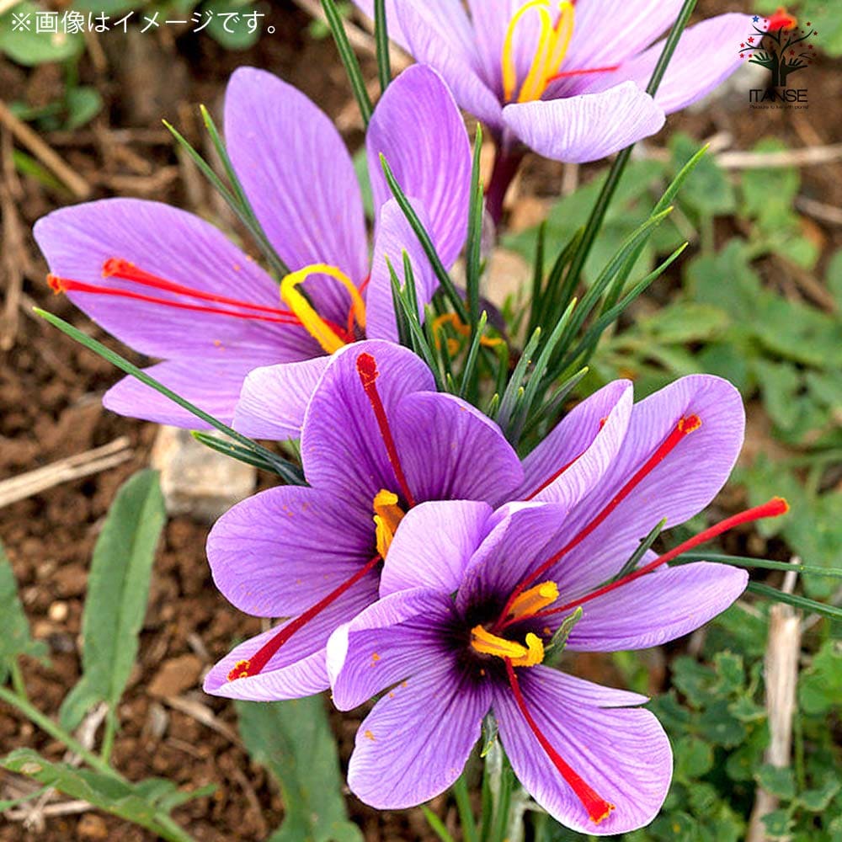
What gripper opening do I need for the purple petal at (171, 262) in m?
Approximately 0.019 m
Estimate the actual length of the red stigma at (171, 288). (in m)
Approximately 0.033 m
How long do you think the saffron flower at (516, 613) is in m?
Approximately 0.063 m
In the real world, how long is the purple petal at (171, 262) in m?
Approximately 0.040 m
